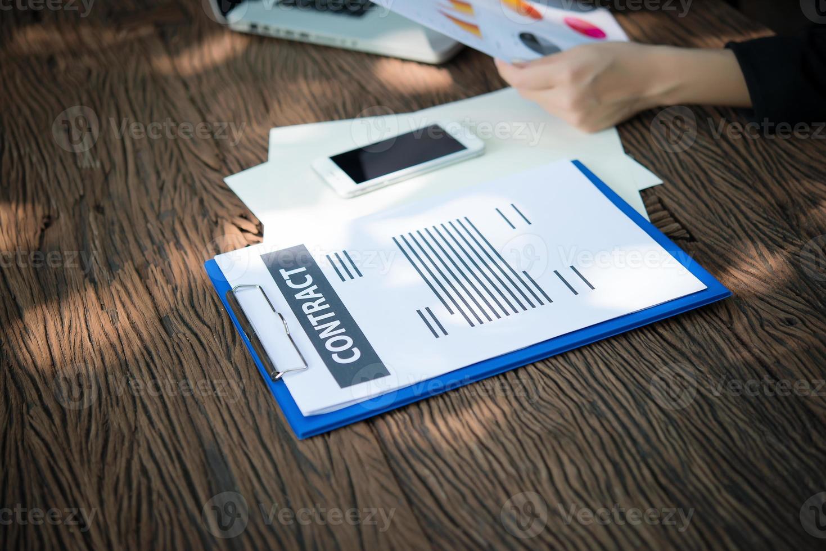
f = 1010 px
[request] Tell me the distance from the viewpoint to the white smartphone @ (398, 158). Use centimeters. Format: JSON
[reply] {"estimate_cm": 77.4}
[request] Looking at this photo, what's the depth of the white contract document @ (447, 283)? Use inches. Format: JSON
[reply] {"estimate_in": 25.7}
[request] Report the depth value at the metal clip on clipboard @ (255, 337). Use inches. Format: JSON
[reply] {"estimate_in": 24.5}
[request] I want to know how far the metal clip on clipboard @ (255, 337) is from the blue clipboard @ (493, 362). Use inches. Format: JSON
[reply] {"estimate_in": 5.8}
